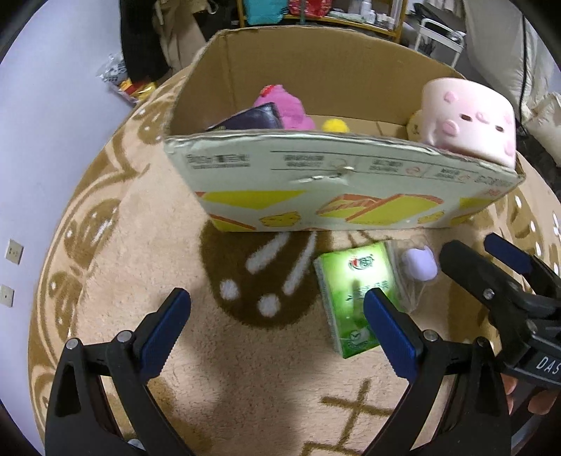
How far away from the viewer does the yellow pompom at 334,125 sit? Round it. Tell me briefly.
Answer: 0.12 meters, roughly.
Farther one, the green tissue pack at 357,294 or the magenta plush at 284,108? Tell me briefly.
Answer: The magenta plush.
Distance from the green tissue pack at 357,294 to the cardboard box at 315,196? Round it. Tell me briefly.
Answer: Best guess: 0.07 meters.
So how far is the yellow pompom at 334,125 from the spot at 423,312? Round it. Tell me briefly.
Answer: approx 0.17 meters
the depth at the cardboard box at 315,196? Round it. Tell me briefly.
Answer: Roughly 0.12 meters.
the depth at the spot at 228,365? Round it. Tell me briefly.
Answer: 0.14 meters from the camera.
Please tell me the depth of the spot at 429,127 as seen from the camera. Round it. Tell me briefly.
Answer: It's roughly 0.11 meters from the lens.
